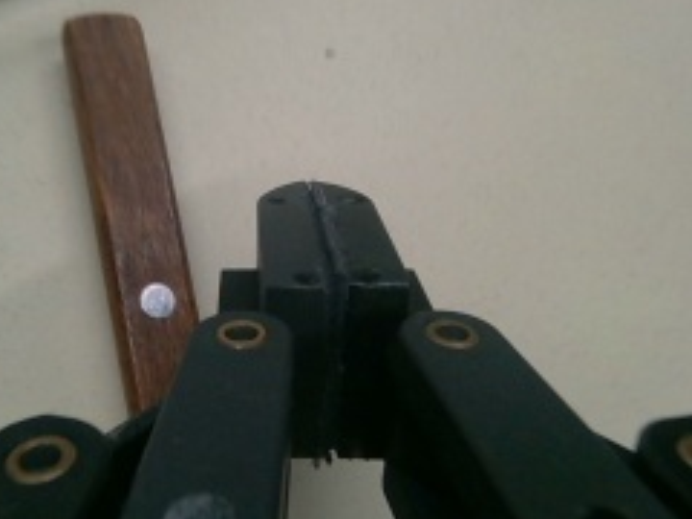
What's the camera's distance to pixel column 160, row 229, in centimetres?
11.0 cm.
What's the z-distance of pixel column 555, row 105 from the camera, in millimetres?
170 mm.
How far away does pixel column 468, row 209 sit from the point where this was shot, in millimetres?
148 mm.
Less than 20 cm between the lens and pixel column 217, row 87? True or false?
True.
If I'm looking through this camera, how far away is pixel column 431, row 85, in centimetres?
15.8 cm.
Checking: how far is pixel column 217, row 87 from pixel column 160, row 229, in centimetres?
4.1 cm.
